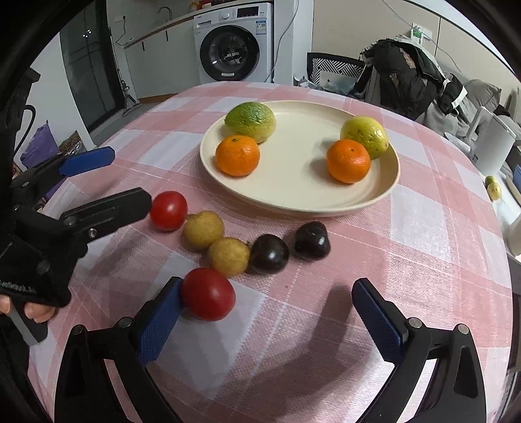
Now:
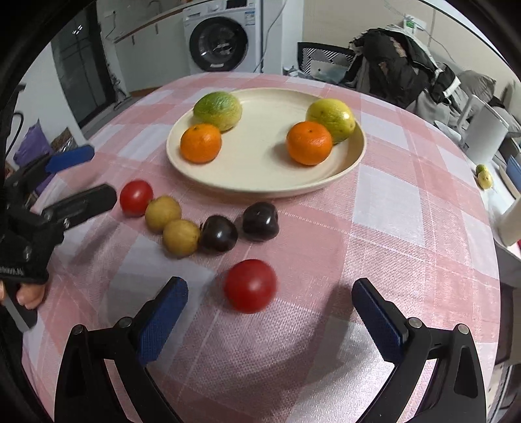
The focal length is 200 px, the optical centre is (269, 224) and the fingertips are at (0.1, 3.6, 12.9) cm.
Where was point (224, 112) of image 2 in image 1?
[260, 124]
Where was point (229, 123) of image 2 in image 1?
[263, 135]
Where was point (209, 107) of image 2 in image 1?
[245, 118]
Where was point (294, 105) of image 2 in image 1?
[325, 120]
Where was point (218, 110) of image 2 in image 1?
[255, 121]
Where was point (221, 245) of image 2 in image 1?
[274, 265]
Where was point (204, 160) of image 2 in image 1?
[242, 174]
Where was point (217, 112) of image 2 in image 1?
[253, 123]
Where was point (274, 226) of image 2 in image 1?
[326, 246]
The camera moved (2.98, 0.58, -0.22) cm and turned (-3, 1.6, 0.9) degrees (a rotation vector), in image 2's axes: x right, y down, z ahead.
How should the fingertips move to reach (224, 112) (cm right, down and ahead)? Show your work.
Match in image 1: (260, 124)
Lens distortion: too large to triangulate
Depth by eye: about 17.3 cm
Right of the camera: about -4.4 cm
Down from the camera: about -11.2 cm
Offset = (right, down, depth) - fingertips = (-4.4, -11.2, 17.3) - (0.1, 3.6, 12.9) = (-4.5, -14.8, 4.4) cm
Between the fingers? no
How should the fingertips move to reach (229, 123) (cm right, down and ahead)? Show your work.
Match in image 1: (263, 135)
Lens distortion: too large to triangulate
Depth by eye: about 18.6 cm
Right of the camera: about -4.1 cm
Down from the camera: about -10.6 cm
Offset = (right, down, depth) - fingertips = (-4.1, -10.6, 18.6) - (0.1, 3.6, 12.9) = (-4.2, -14.2, 5.7) cm
Between the fingers? no
